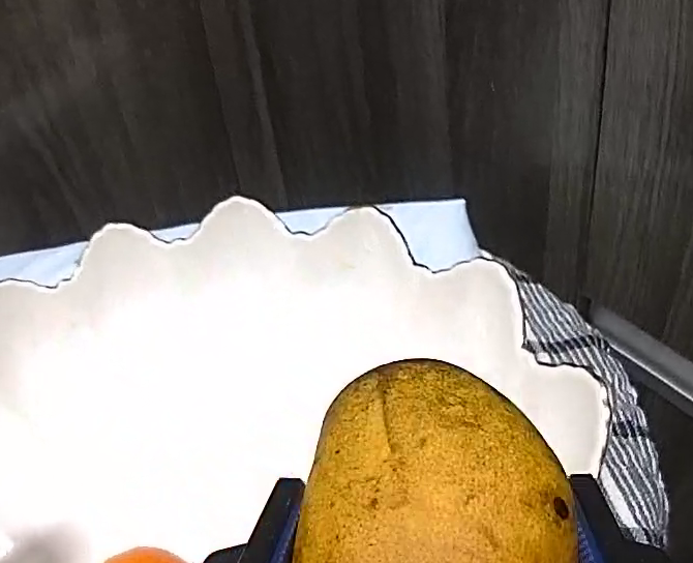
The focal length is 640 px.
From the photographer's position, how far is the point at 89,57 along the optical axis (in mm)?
496

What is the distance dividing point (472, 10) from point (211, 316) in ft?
0.713

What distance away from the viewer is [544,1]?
287 millimetres

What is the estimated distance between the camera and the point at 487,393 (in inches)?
4.35

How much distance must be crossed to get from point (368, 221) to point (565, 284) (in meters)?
0.173

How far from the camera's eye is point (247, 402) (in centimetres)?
27.3

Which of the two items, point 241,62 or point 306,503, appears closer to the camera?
point 306,503

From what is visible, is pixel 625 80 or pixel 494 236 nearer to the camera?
pixel 625 80

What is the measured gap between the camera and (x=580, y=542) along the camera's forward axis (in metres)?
0.091

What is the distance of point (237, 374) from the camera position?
10.95 inches

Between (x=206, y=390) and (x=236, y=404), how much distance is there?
0.016 m

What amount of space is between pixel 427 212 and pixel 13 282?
22.4cm

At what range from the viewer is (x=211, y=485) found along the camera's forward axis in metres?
0.248

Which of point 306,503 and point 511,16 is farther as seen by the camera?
point 511,16

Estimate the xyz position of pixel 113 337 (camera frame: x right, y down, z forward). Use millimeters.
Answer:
(-109, 25, 282)

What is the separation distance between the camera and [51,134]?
0.507 metres

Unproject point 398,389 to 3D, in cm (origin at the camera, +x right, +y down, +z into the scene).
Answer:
(0.9, 1.9, 11.1)
